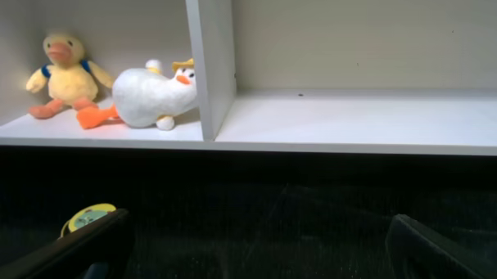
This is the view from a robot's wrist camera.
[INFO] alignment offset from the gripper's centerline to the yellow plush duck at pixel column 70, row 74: Left by 0.293 m / down by 0.036 m.
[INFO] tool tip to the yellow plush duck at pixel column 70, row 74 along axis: 0.317 m.
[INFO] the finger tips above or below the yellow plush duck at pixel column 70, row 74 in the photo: Below.
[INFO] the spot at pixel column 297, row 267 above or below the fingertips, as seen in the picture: Below.
